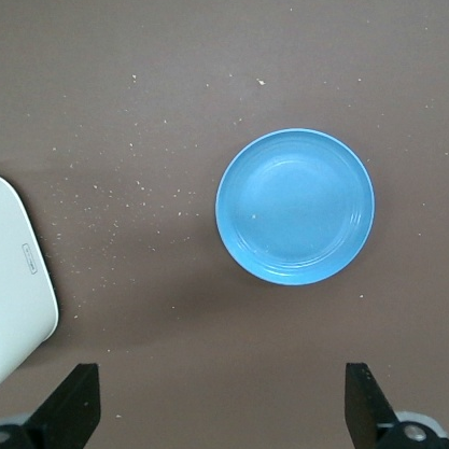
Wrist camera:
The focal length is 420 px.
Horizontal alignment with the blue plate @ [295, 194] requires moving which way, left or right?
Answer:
right
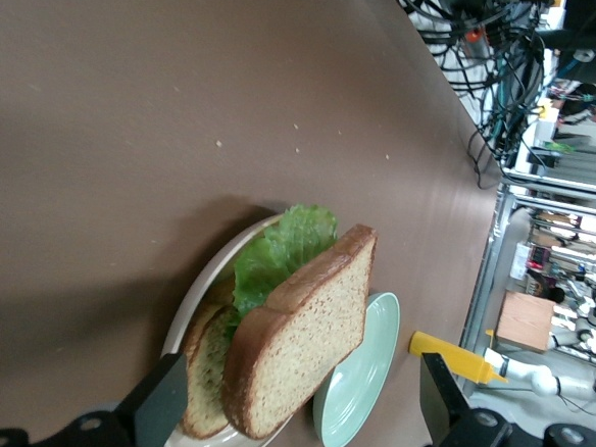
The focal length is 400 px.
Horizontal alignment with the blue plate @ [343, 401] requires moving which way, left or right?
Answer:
right
